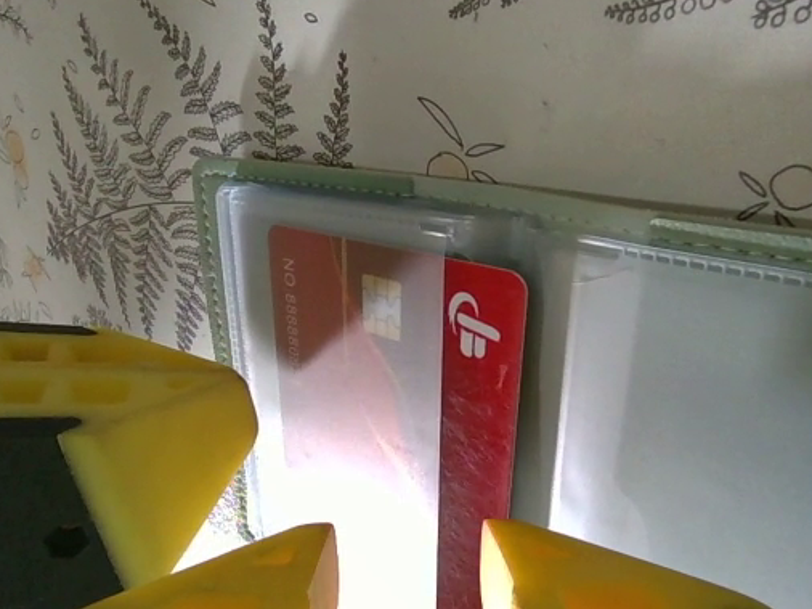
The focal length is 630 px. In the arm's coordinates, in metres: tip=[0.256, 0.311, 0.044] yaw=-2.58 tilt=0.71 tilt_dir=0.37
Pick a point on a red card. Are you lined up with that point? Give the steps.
Red card: at (485, 298)
Going straight down, the gripper lands at: (483, 492)
Offset right in the image ~ 0.001 m
Offset up in the image ~ 0.035 m
Image right, in the arm's axes = (cos(yaw), sin(yaw)) = (cos(-2.58), sin(-2.58)) = (-0.846, -0.533)
Image up, in the arm's axes = (-sin(yaw), cos(yaw)) = (0.533, -0.846)
Move = offset right * image right + offset up * image up = 0.001 * (-0.846, -0.533) + 0.035 * (0.533, -0.846) = (0.018, -0.030) m
Goal = tip + move = (0.256, 0.311) + (0.018, -0.030) = (0.274, 0.281) m
Distance to move = sqrt(0.018**2 + (-0.030)**2) = 0.035 m
Lined up (within 0.02 m)? 0.035 >= 0.02, so no
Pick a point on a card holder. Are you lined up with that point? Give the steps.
Card holder: at (716, 416)
Going straight down, the gripper lands at: (483, 492)
Offset right in the image ~ 0.033 m
Offset up in the image ~ 0.023 m
Image right, in the arm's axes = (cos(yaw), sin(yaw)) = (cos(-2.58), sin(-2.58)) = (-0.846, -0.533)
Image up, in the arm's axes = (-sin(yaw), cos(yaw)) = (0.533, -0.846)
Move = offset right * image right + offset up * image up = 0.033 * (-0.846, -0.533) + 0.023 * (0.533, -0.846) = (-0.016, -0.037) m
Goal = tip + move = (0.256, 0.311) + (-0.016, -0.037) = (0.240, 0.274) m
Distance to move = sqrt((-0.016)**2 + (-0.037)**2) = 0.040 m
Lined up (within 0.02 m)? 0.040 >= 0.02, so no
